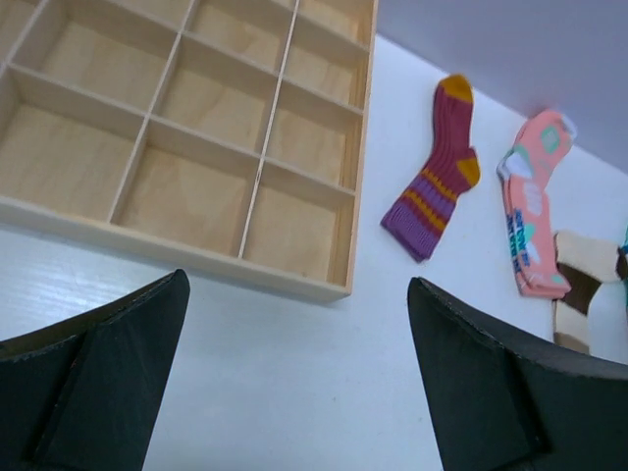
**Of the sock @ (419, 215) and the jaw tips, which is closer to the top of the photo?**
The sock @ (419, 215).

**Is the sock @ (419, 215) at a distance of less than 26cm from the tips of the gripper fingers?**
No.

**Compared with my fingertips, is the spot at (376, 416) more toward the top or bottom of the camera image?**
Bottom.

